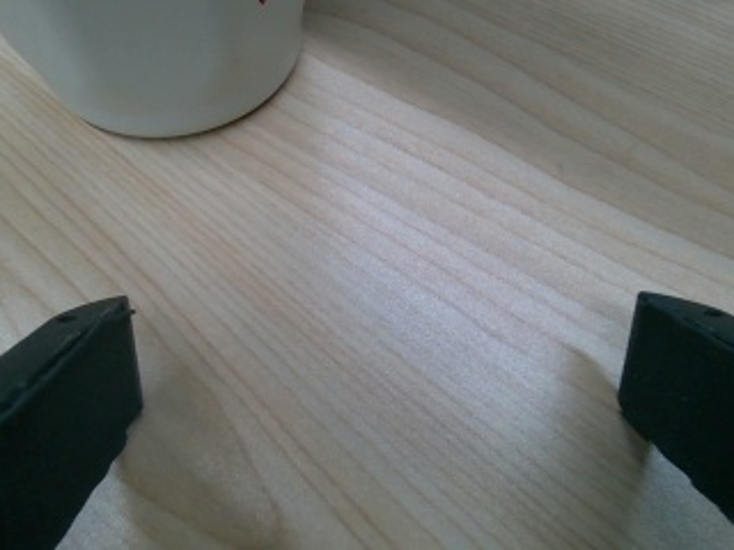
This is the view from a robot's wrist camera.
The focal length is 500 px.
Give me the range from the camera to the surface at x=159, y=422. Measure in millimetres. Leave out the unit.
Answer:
91
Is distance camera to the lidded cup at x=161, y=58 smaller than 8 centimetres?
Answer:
No
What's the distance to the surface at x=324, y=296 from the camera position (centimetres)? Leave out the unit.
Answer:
10.5
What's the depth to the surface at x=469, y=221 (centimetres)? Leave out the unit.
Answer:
11.6
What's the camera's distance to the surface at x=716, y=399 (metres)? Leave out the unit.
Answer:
0.068
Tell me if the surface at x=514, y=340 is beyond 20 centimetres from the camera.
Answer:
No
